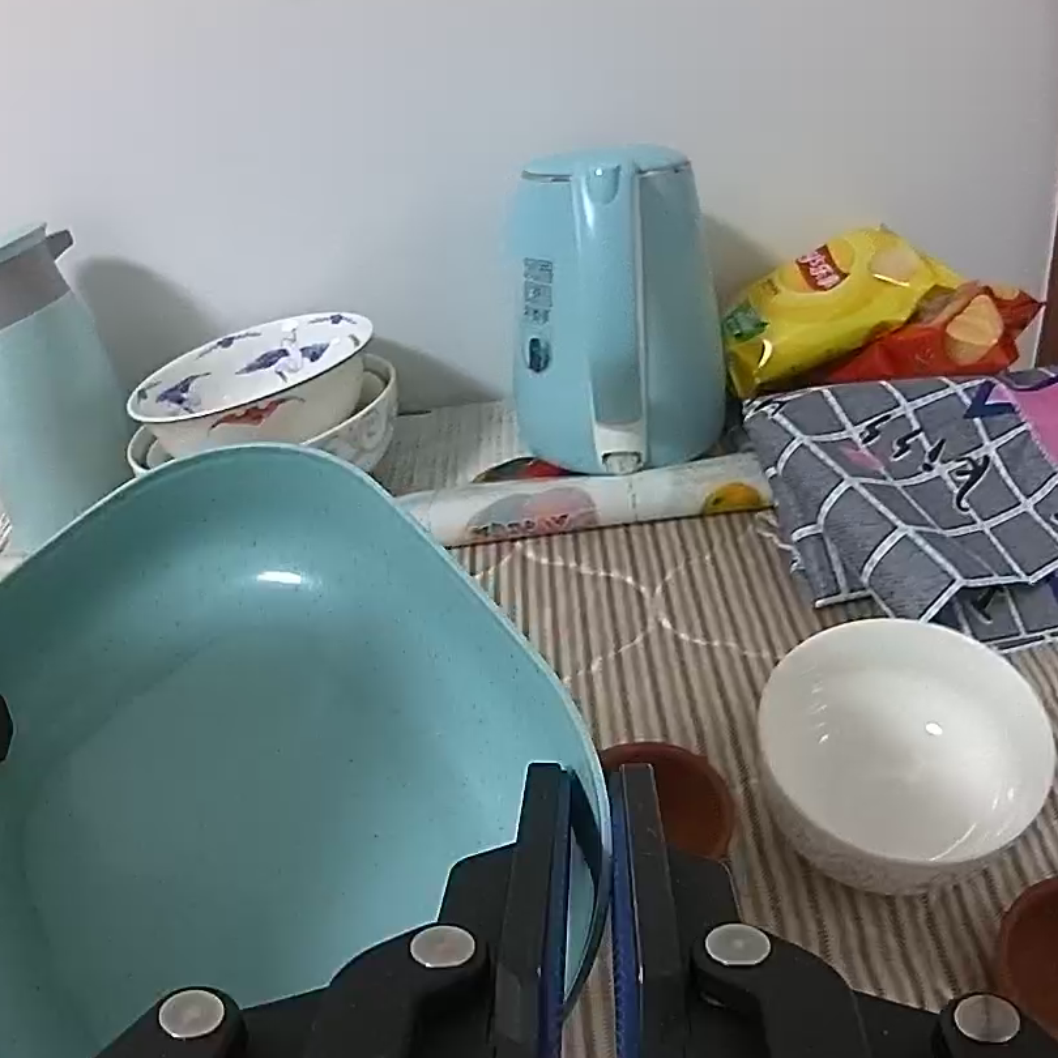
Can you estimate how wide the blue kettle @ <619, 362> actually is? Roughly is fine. About 125 mm.
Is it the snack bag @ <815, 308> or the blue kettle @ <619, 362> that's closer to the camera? The closer one is the blue kettle.
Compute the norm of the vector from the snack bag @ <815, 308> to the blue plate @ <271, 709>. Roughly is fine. The distance is about 482 mm.
